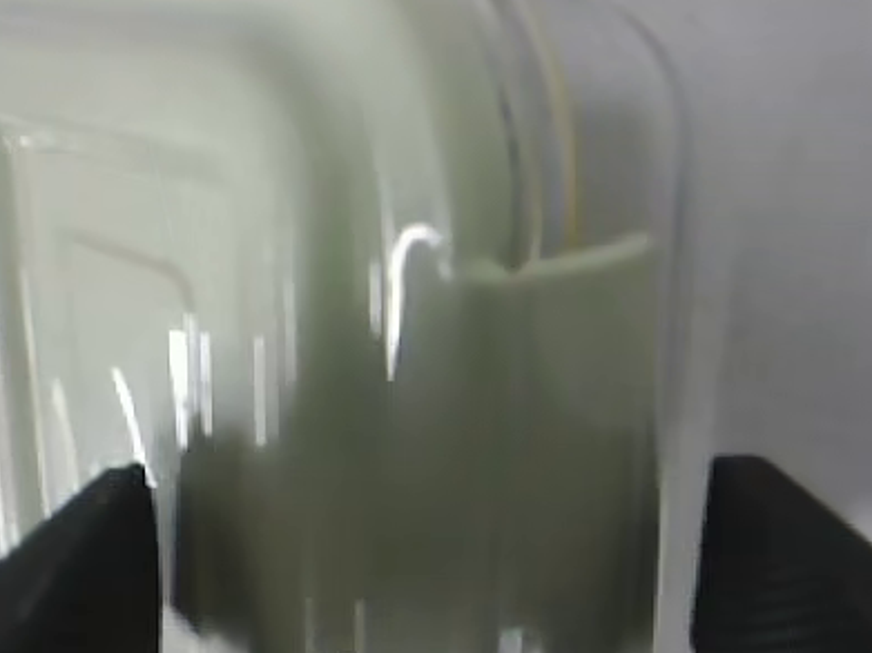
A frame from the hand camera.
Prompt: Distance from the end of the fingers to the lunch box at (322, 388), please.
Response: roughly 1.2 in

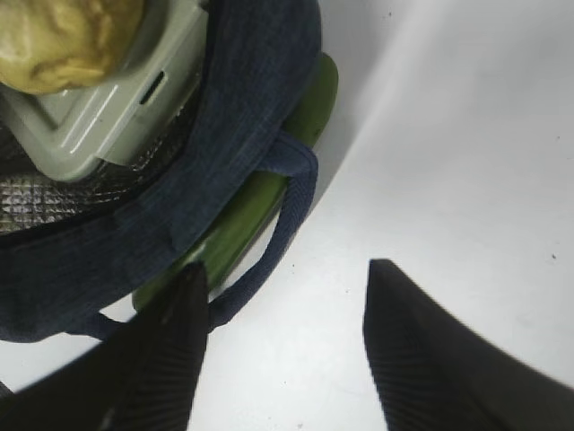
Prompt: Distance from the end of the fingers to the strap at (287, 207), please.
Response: roughly 4.9 in

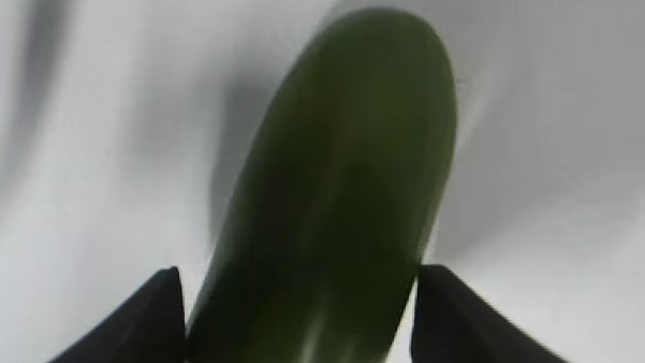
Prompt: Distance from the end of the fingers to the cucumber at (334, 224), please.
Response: roughly 1.0 in

